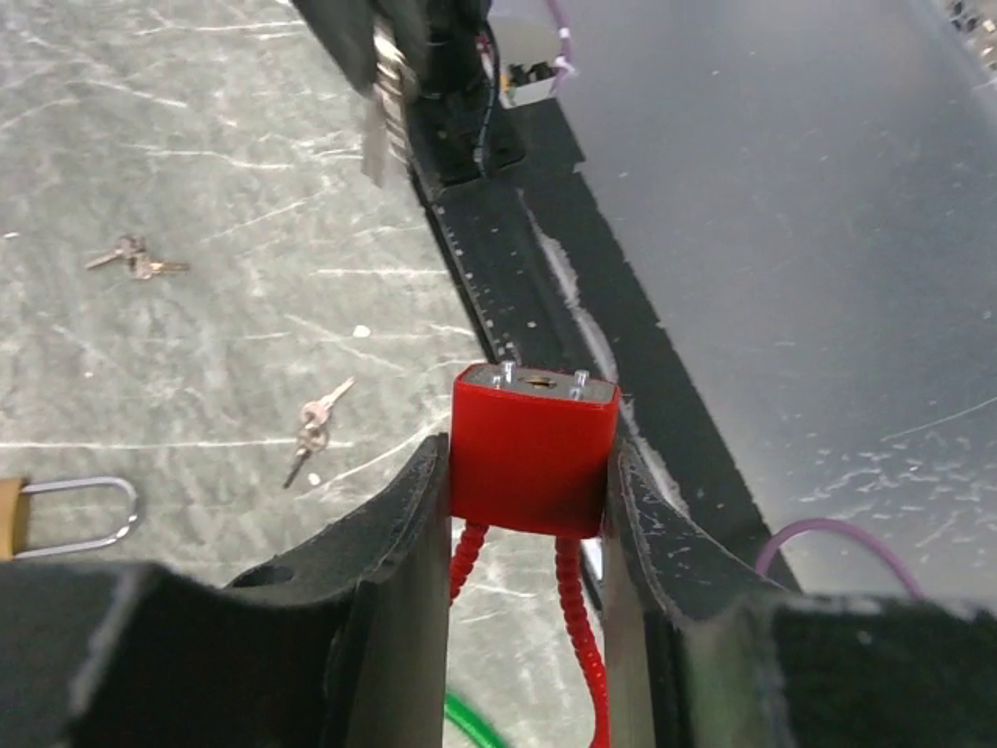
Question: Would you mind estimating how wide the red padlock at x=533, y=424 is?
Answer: Maybe 3.1 cm.

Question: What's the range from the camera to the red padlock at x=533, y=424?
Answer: 13.0 cm.

